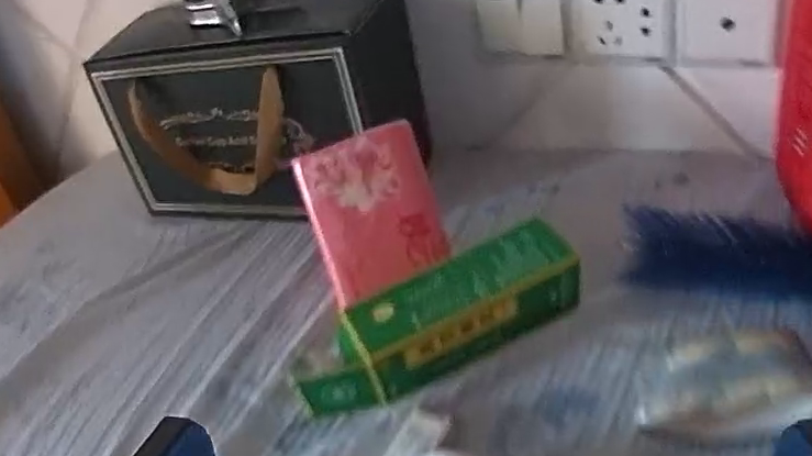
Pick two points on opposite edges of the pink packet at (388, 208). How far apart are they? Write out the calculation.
True size ~ 8.8 cm
Edge pixels: (313, 233), (435, 193)
Apparent size = sqrt((435 - 313)**2 + (233 - 193)**2) = 128 px
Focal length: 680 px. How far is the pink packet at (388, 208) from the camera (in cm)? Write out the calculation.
Depth = focal length * true size / apparent size = 680 * 8.8 / 128 = 46.8 cm
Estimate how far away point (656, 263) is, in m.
0.444
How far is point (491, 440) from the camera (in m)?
0.390
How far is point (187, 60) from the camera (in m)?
0.476
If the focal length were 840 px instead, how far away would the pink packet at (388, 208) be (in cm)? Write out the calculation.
Depth = focal length * true size / apparent size = 840 * 8.8 / 128 = 57.8 cm
